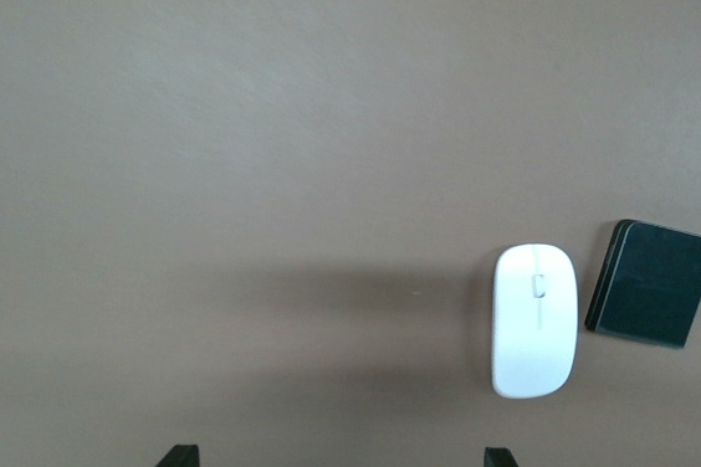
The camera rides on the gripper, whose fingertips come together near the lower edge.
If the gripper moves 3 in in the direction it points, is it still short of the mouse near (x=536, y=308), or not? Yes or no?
Yes.
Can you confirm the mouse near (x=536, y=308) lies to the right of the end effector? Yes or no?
Yes.
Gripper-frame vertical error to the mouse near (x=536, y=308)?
1.0 in up.
